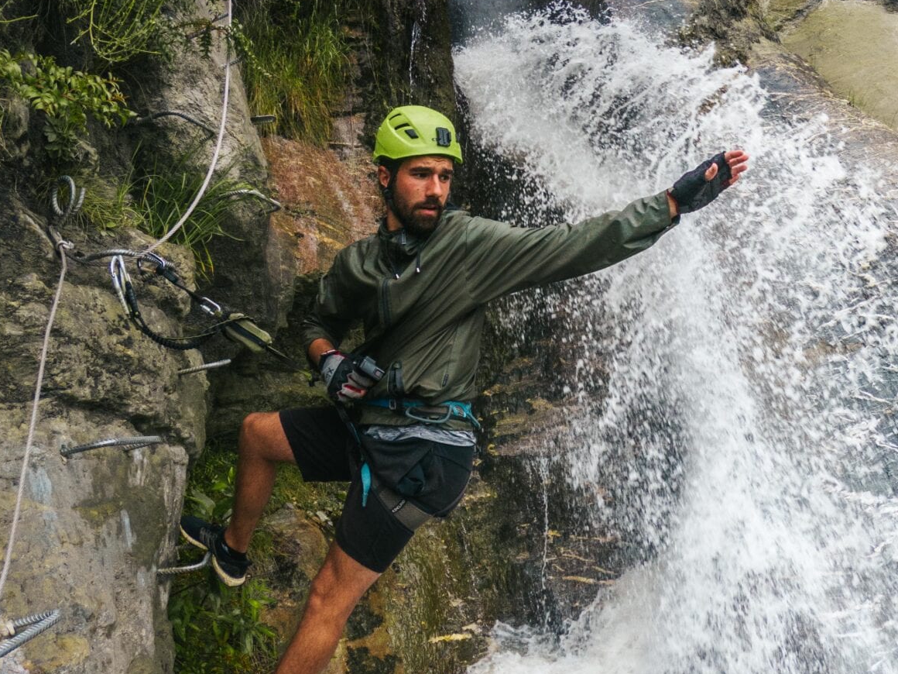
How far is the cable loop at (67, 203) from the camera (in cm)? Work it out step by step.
Opposite edges: (62, 175), (62, 225)
Physical size ~ 18.1 cm
Size in the image = 225 - 175 = 50 px
Focal length ~ 980 px
Distance from the camera = focal length * physical size / size in the image = 980 * 18.1 / 50 = 354.8 cm
